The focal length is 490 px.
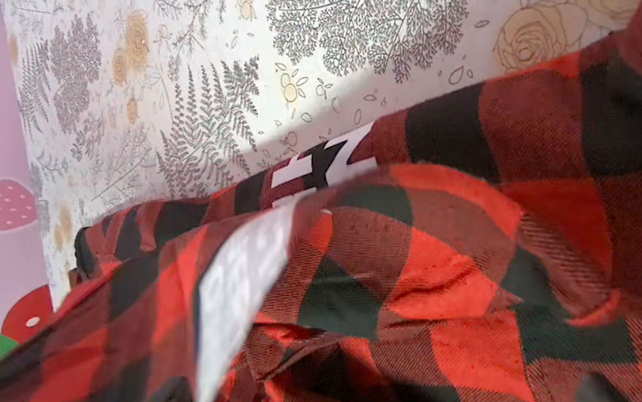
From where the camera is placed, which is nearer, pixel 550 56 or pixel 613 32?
pixel 613 32

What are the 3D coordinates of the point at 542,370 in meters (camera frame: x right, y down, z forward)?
(0.080, 0.056, 0.177)

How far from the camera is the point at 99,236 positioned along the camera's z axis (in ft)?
1.513

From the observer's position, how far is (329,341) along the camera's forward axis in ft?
0.821

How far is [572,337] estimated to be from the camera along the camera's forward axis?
0.536ft

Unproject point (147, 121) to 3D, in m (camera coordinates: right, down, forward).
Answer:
(-0.137, -0.063, 0.416)

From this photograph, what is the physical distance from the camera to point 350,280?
0.207 metres

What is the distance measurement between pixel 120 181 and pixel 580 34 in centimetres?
42.0

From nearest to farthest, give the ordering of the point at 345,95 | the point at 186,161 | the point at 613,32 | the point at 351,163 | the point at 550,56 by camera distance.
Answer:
the point at 613,32
the point at 550,56
the point at 351,163
the point at 345,95
the point at 186,161

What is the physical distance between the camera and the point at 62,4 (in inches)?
20.70

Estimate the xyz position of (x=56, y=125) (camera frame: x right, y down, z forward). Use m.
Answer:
(-0.290, -0.084, 0.590)

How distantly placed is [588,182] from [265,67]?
197mm

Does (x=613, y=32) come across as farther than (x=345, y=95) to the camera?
No

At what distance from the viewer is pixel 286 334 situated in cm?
24.9

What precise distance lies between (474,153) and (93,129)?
0.434m

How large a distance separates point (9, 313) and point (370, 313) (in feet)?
2.194

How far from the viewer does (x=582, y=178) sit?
0.469 feet

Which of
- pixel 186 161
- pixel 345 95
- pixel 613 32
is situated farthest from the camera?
pixel 186 161

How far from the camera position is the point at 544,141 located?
14.9 cm

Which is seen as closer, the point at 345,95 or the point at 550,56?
the point at 550,56

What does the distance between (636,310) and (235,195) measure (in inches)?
8.60

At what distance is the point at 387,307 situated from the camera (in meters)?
0.200

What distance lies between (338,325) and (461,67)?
0.114m
